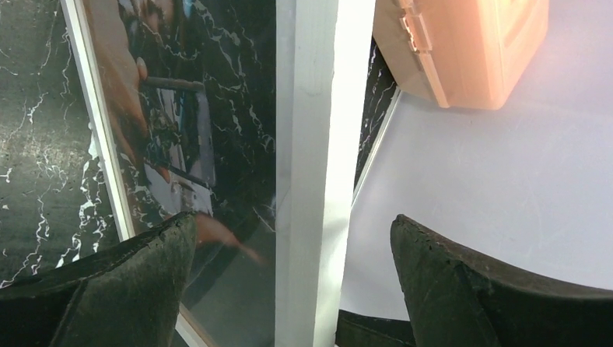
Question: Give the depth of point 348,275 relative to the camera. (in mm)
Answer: Roughly 823mm from the viewpoint.

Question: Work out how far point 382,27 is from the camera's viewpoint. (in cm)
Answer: Around 57.4cm.

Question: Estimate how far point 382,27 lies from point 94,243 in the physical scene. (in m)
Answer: I get 0.541m.

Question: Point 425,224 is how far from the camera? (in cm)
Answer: 71.9cm from the camera.

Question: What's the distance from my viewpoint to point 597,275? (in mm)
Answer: 535mm.

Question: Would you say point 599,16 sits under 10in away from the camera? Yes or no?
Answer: no

